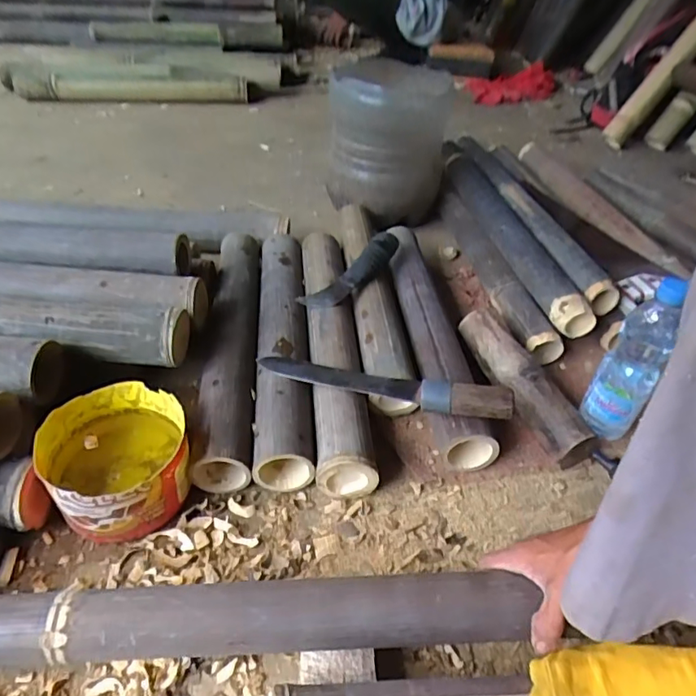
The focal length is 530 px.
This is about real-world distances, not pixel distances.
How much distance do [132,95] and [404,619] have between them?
186.5 cm

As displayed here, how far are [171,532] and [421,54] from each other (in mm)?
1396

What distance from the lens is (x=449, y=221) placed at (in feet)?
3.33

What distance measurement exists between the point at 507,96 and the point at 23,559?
4.961 feet

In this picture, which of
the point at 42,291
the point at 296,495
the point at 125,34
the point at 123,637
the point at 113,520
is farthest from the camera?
the point at 125,34

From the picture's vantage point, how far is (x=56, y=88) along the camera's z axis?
1.71m

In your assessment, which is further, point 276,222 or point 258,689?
point 276,222

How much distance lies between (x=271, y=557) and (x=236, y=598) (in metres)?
0.12

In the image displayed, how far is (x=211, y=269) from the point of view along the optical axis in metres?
0.84

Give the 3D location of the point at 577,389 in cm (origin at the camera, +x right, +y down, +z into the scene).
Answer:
(34.4, 6.3, 79.3)

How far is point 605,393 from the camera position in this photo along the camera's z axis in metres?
0.65

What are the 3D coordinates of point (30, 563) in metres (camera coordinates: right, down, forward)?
(-0.331, 0.225, 0.550)

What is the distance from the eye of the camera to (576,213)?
3.057 feet

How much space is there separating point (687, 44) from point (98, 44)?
7.726ft

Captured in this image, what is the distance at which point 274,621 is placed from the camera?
1.452ft

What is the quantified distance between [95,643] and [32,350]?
1.043 ft

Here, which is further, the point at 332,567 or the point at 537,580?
the point at 332,567

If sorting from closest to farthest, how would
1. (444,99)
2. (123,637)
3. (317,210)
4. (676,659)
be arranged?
(676,659)
(123,637)
(444,99)
(317,210)

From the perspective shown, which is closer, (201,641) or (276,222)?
(201,641)

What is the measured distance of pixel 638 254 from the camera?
0.85m

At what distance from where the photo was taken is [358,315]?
2.533 feet

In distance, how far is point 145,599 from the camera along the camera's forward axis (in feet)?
1.51

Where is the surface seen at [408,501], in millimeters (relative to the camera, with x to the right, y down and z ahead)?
(72, 183, 630)
